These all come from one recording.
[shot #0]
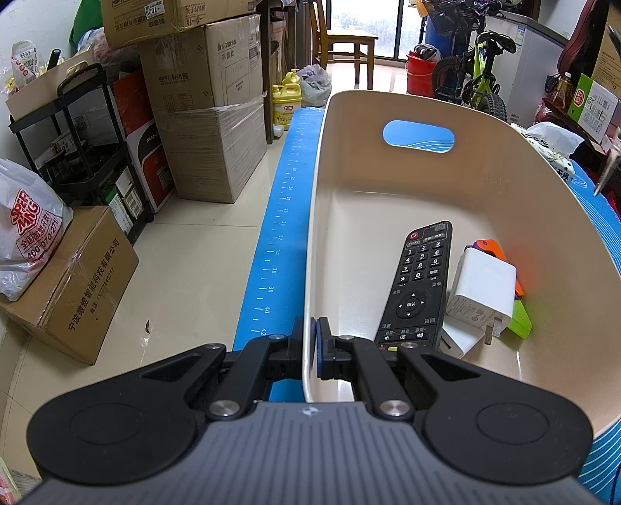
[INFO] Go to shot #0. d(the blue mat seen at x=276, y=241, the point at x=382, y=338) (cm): 14.0
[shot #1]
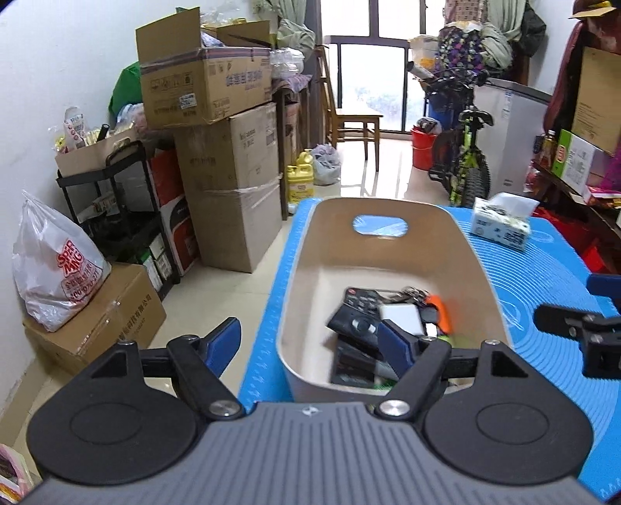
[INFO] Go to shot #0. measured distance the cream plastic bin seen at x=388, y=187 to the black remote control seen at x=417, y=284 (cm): 14.2
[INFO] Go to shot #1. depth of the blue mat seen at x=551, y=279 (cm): 41.6
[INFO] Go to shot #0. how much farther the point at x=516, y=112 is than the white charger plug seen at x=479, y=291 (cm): 88.0
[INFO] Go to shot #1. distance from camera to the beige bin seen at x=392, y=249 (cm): 44.3
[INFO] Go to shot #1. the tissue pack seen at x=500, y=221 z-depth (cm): 49.3
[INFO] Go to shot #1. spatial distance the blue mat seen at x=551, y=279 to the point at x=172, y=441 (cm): 61.8
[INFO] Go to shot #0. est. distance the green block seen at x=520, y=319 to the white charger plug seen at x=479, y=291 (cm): 6.5
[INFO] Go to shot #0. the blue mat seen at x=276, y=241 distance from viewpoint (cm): 27.9
